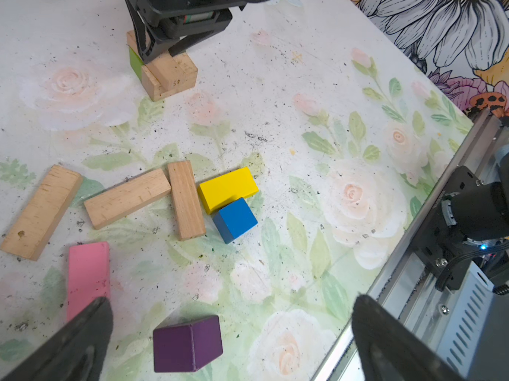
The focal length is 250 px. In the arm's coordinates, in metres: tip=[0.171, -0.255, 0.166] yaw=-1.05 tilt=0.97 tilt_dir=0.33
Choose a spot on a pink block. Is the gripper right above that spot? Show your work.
Pink block: pixel (88, 275)
Spot straight below the gripper: (186, 312)
Gap right in the image: about -0.082 m
Gap up in the image: about 0.025 m
Image right, in the arm's axes = (cos(yaw), sin(yaw)) = (cos(-1.05), sin(-1.05)) = (0.498, -0.867)
Image up, in the arm's axes = (-sin(yaw), cos(yaw)) = (0.867, 0.498)
Move = gap right * image right + gap up * image up = -0.082 * (0.498, -0.867) + 0.025 * (0.867, 0.498) = (-0.019, 0.084) m
Target = tip + move = (0.171, -0.255) + (-0.019, 0.084) = (0.152, -0.171) m
Length of the move = sqrt((-0.019)^2 + 0.084^2) = 0.086 m
Lined up (within 0.02 m)? 0.086 >= 0.02, so no
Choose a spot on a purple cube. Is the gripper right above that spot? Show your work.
Purple cube: pixel (187, 344)
Spot straight below the gripper: (186, 312)
Gap right in the image: about 0.000 m
Gap up in the image: about -0.021 m
Image right, in the arm's axes = (cos(yaw), sin(yaw)) = (cos(-1.05), sin(-1.05)) = (0.498, -0.867)
Image up, in the arm's axes = (-sin(yaw), cos(yaw)) = (0.867, 0.498)
Move = gap right * image right + gap up * image up = 0.000 * (0.498, -0.867) + (-0.021) * (0.867, 0.498) = (-0.018, -0.010) m
Target = tip + move = (0.171, -0.255) + (-0.018, -0.010) = (0.153, -0.265) m
Length of the move = sqrt((-0.018)^2 + (-0.010)^2) = 0.021 m
Lined up (within 0.02 m)? 0.021 >= 0.02, so no
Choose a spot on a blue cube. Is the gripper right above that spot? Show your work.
Blue cube: pixel (234, 218)
Spot straight below the gripper: (186, 312)
Gap right in the image: about 0.037 m
Gap up in the image: about 0.074 m
Image right, in the arm's axes = (cos(yaw), sin(yaw)) = (cos(-1.05), sin(-1.05)) = (0.498, -0.867)
Image up, in the arm's axes = (-sin(yaw), cos(yaw)) = (0.867, 0.498)
Move = gap right * image right + gap up * image up = 0.037 * (0.498, -0.867) + 0.074 * (0.867, 0.498) = (0.083, 0.005) m
Target = tip + move = (0.171, -0.255) + (0.083, 0.005) = (0.254, -0.250) m
Length of the move = sqrt(0.083^2 + 0.005^2) = 0.083 m
Lined up (within 0.02 m)? 0.083 >= 0.02, so no
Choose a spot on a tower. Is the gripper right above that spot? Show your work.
Tower: pixel (169, 71)
Spot straight below the gripper: (186, 312)
Gap right in the image: about -0.041 m
Gap up in the image: about 0.222 m
Image right, in the arm's axes = (cos(yaw), sin(yaw)) = (cos(-1.05), sin(-1.05)) = (0.498, -0.867)
Image up, in the arm's axes = (-sin(yaw), cos(yaw)) = (0.867, 0.498)
Move = gap right * image right + gap up * image up = -0.041 * (0.498, -0.867) + 0.222 * (0.867, 0.498) = (0.172, 0.146) m
Target = tip + move = (0.171, -0.255) + (0.172, 0.146) = (0.343, -0.109) m
Length of the move = sqrt(0.172^2 + 0.146^2) = 0.226 m
Lined up (within 0.02 m)? 0.226 >= 0.02, so no
